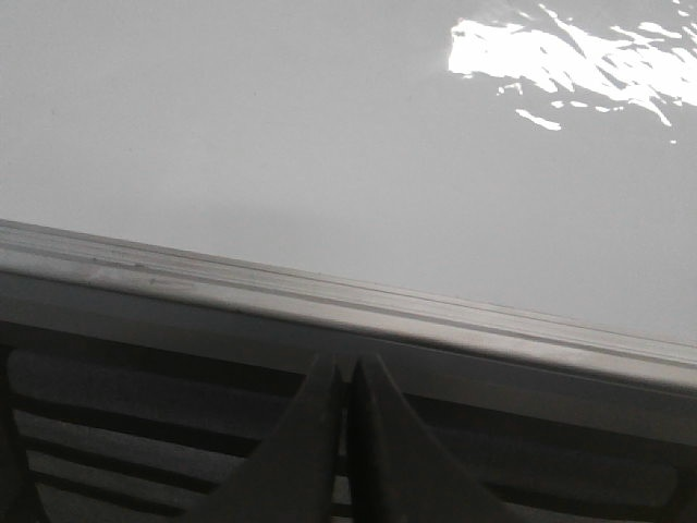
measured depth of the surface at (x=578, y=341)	20 centimeters
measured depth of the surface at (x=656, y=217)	21 centimeters
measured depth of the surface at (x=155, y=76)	21 centimeters
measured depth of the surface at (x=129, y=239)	21 centimeters
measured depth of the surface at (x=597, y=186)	21 centimeters
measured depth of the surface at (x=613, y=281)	20 centimeters
